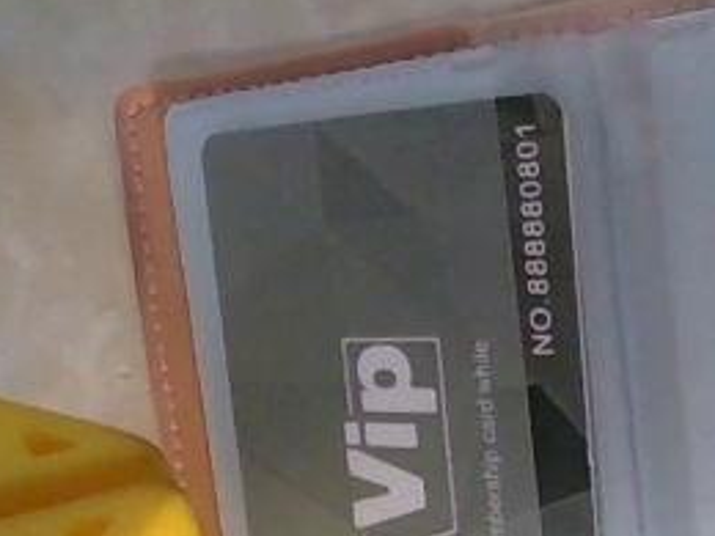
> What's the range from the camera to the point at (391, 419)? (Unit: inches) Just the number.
5.5
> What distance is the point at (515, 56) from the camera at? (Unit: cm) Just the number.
13.1
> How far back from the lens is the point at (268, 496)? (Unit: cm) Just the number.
15.5
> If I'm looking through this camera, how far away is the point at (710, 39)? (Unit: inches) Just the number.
4.5
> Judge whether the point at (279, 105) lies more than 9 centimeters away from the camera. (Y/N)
Y
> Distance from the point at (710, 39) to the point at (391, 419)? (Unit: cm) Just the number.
6.1
